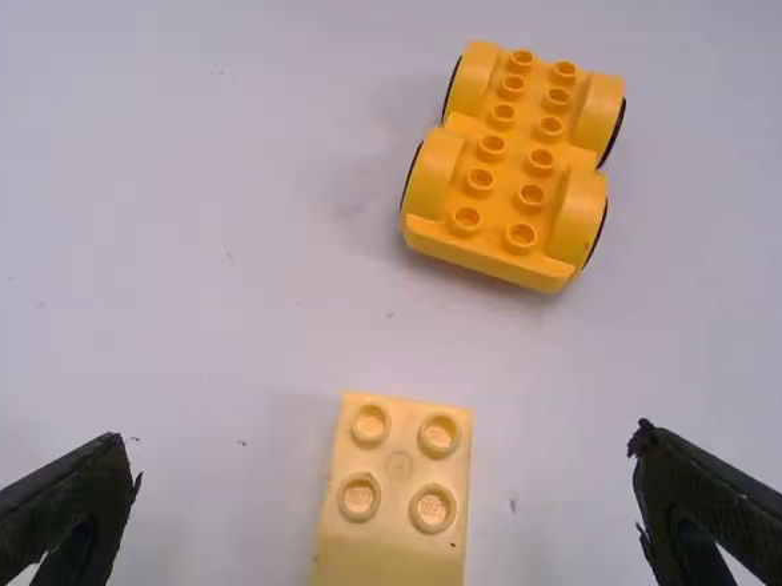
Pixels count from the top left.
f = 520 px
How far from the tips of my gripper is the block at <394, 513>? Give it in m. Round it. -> 0.02 m.
